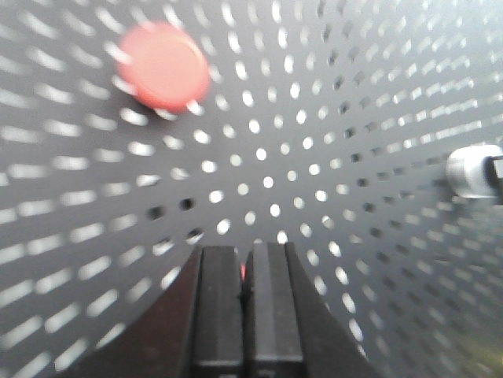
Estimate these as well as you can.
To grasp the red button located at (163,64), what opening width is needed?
Approx. 1.4 inches
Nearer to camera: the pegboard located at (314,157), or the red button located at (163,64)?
The red button
